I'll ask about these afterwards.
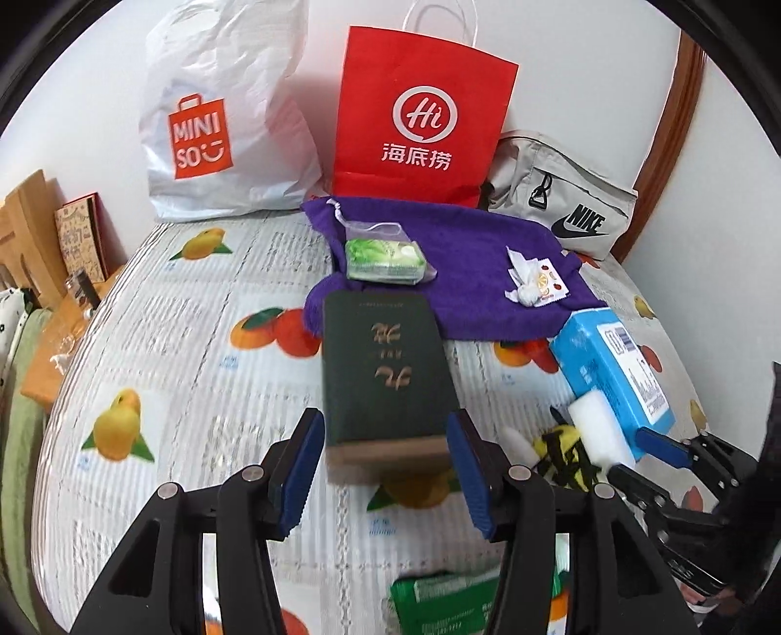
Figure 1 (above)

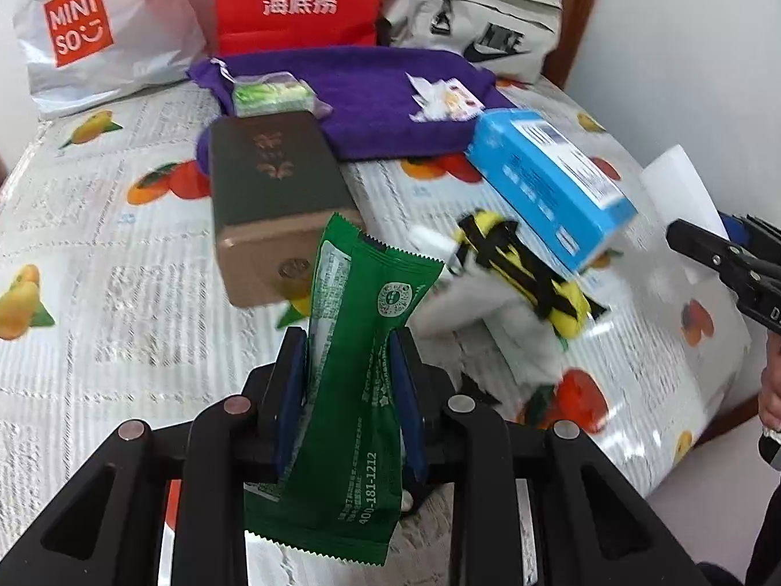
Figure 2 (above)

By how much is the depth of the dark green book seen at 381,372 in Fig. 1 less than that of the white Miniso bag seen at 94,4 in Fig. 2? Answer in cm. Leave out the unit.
6.5

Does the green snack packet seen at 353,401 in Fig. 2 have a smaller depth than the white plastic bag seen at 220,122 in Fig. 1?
yes

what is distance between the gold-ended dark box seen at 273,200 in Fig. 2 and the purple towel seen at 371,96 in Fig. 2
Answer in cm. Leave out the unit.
27.2

